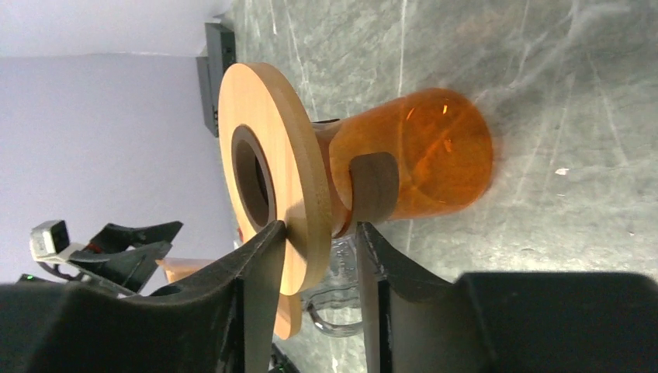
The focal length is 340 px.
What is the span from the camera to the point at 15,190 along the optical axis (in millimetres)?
706

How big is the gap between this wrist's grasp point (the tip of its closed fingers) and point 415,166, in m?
0.075

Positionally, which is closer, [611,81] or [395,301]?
[395,301]

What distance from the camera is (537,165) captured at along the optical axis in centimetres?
19.0

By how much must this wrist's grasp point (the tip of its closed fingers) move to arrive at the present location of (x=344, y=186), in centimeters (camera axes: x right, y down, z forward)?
(1.0, -1.8, 2.1)

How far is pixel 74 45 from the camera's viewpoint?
690 millimetres

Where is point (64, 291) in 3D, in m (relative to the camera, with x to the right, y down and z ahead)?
(-0.027, 0.011, 0.033)

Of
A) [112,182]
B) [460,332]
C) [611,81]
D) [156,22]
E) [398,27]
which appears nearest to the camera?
[460,332]

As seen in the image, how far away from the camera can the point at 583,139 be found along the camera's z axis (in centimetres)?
16.8

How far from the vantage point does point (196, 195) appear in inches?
35.19

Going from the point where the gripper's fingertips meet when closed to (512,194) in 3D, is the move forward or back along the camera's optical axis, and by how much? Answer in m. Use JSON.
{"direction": "forward", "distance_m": 0.058}

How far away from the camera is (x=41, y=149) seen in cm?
72.5

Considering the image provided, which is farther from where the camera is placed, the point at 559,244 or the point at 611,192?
the point at 559,244

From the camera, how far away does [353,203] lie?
17.6 cm

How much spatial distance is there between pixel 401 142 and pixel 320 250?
0.287 feet

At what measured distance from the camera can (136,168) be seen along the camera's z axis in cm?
81.8

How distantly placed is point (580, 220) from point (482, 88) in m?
0.093

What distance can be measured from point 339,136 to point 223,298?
128 millimetres

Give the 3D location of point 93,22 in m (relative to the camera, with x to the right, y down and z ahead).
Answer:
(-0.428, -0.286, 0.590)

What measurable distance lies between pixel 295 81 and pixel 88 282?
394 mm

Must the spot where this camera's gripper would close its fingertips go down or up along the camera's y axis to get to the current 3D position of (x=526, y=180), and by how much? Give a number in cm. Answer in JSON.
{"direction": "up", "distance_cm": 2.1}

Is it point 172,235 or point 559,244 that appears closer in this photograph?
point 559,244

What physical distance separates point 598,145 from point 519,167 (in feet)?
0.138

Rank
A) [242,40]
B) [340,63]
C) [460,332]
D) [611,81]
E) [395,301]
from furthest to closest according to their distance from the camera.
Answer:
[242,40] → [340,63] → [611,81] → [395,301] → [460,332]

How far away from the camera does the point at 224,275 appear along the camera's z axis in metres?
0.083

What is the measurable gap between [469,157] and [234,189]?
0.499 ft

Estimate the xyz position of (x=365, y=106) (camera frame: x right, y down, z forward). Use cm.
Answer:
(2.8, -7.2, 31.2)
